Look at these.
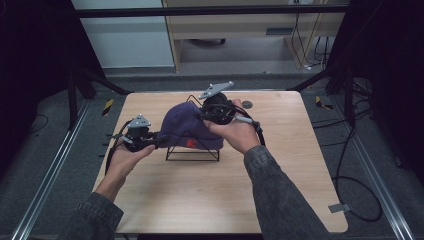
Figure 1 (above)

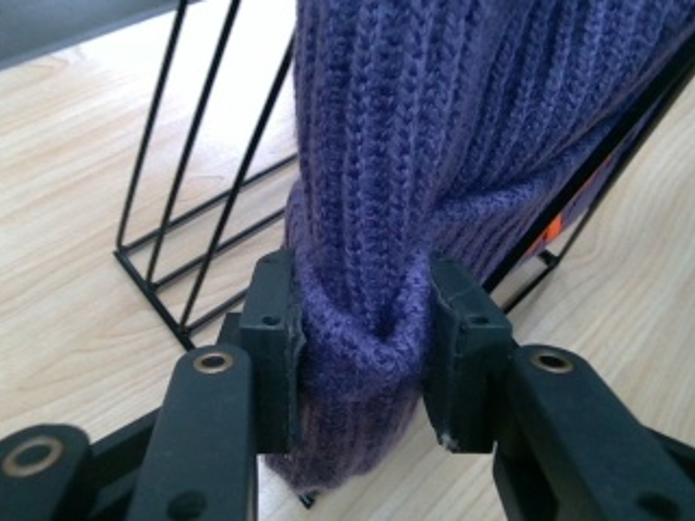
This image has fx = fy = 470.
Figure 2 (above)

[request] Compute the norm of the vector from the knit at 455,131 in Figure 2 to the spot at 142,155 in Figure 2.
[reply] Roughly 17.7 cm.
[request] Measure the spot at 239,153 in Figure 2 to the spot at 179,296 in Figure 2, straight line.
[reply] Roughly 11.1 cm.
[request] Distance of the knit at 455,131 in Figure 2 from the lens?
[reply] Roughly 7.9 cm.
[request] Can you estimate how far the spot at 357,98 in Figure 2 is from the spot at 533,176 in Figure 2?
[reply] Roughly 4.7 cm.
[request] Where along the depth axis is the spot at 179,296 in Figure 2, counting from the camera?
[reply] Roughly 23.6 cm.
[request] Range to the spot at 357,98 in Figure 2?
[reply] Roughly 7.2 cm.
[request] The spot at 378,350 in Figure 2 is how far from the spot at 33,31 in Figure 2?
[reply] Roughly 167.6 cm.
